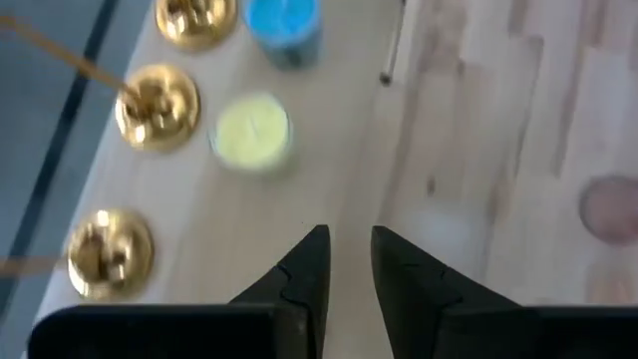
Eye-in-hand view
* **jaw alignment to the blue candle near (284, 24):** Left by 3.5cm, up by 8.1cm
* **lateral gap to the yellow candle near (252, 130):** Left by 5.3cm
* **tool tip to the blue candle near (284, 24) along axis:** 13.5cm
